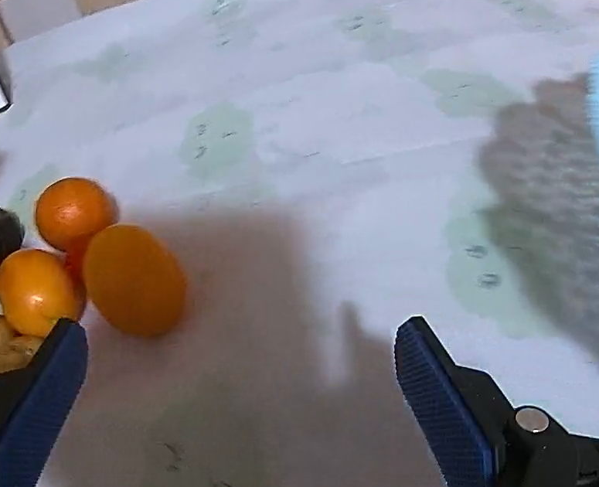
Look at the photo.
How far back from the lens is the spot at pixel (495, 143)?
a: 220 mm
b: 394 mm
a
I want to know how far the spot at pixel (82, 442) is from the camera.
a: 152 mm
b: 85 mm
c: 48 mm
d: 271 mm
a
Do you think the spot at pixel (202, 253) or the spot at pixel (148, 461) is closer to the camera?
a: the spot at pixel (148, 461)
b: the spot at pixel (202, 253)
a
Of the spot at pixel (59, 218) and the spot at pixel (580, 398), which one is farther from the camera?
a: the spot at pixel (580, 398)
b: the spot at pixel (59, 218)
b
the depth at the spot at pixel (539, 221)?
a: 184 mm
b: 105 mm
a
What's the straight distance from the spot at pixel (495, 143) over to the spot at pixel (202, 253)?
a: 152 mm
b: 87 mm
a
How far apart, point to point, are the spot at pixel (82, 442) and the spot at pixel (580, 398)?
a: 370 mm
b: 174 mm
b
